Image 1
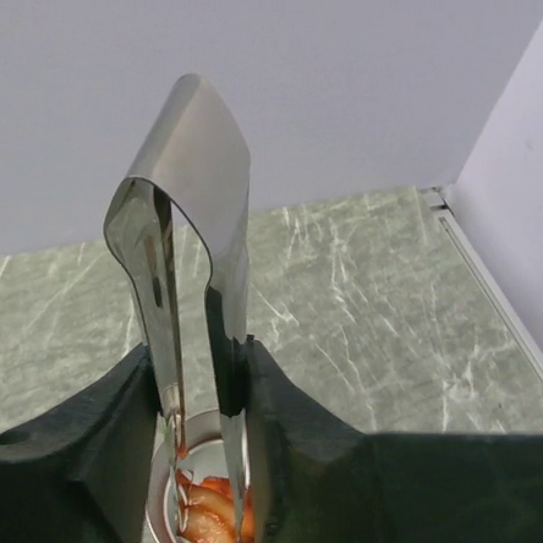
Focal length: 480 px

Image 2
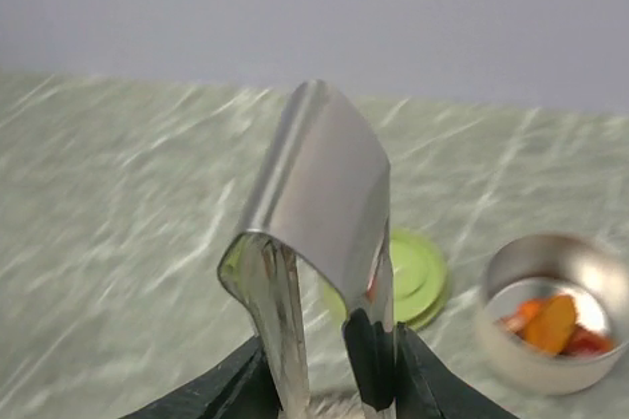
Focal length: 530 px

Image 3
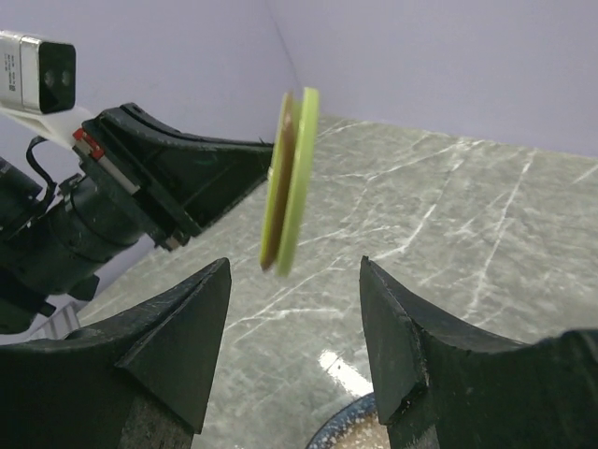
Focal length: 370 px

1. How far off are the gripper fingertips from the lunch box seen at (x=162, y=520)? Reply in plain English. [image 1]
About 22.1 centimeters straight-line.
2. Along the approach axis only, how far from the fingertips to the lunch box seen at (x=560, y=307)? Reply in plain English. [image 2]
Around 15.7 centimeters forward.
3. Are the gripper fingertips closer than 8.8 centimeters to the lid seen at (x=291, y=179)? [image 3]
yes
